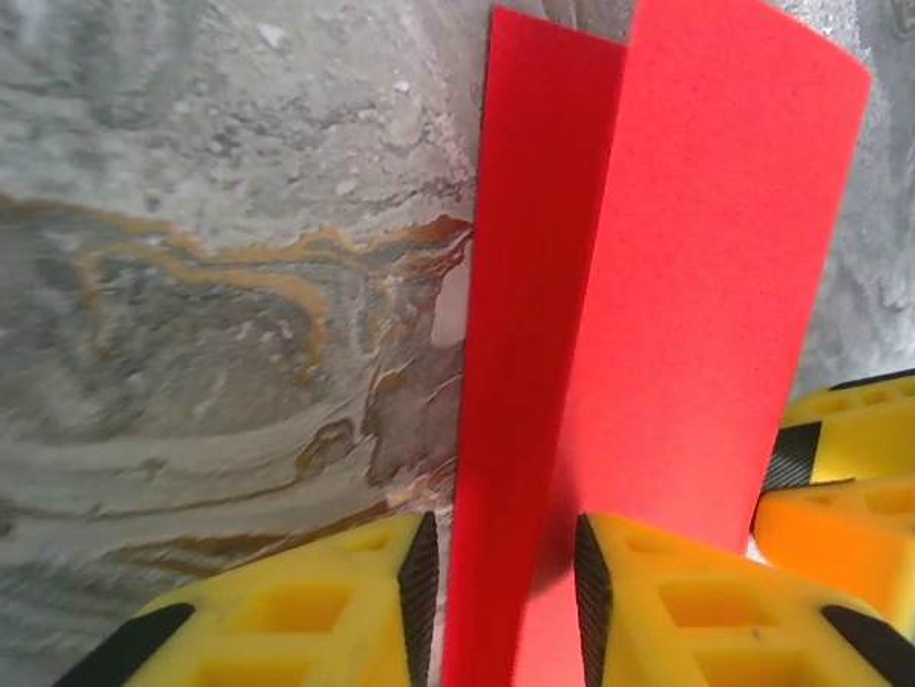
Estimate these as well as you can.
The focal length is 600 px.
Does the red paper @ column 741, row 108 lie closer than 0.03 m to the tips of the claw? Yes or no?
No.
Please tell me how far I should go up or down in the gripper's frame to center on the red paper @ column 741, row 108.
Up: 0.061 m.
